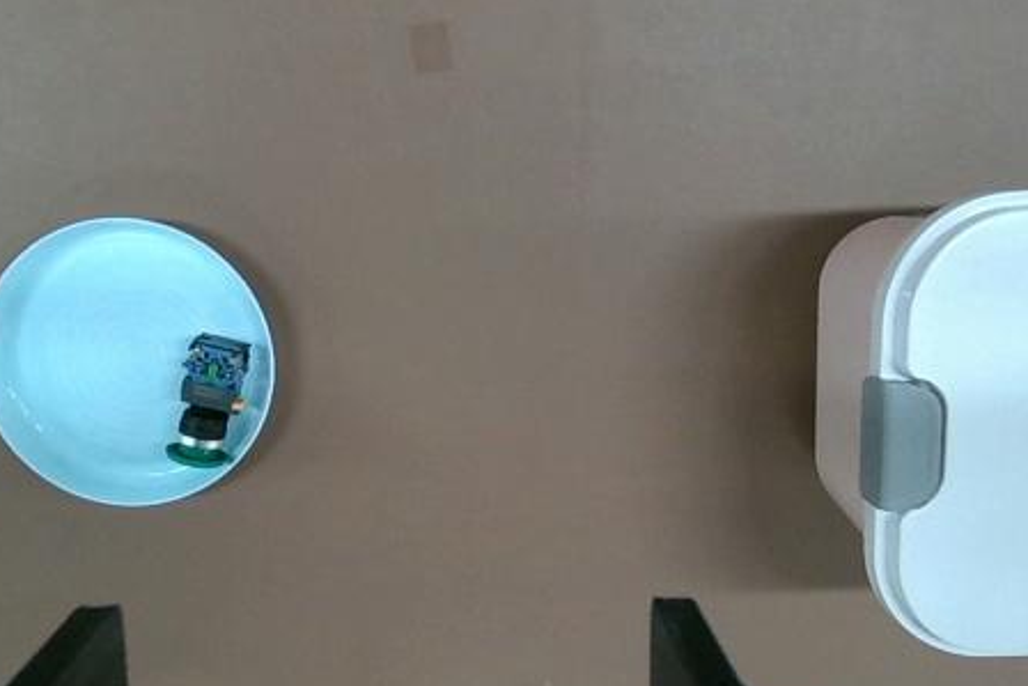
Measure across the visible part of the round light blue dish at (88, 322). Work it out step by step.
Real size ≈ 18.3 cm
Edges: (126, 219), (126, 505)
Size in pixels = 505 − 219 = 286 px
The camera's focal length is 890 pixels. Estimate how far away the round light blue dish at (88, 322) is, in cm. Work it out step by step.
Depth = focal length × real size ÷ size in pixels = 890 × 18.3 ÷ 286 = 56.9 cm
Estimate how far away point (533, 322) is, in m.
0.569
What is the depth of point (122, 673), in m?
0.151
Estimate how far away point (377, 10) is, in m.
0.539
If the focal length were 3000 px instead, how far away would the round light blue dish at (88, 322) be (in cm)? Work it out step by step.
Depth = focal length × real size ÷ size in pixels = 3000 × 18.3 ÷ 286 = 192.0 cm
